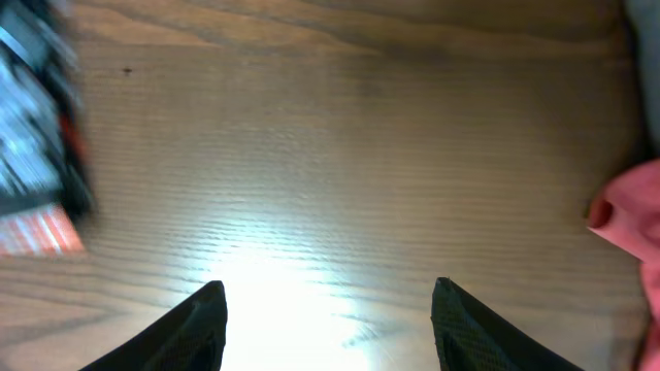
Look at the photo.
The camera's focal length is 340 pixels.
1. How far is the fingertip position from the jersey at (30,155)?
23.3 cm.
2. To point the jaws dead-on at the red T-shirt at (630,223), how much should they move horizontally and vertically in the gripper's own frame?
19.2 cm to the right; 3.9 cm down.
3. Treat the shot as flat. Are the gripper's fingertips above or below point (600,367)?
Above.
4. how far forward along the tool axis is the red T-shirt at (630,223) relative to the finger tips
11.1 cm.
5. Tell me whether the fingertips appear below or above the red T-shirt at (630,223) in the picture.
Below.
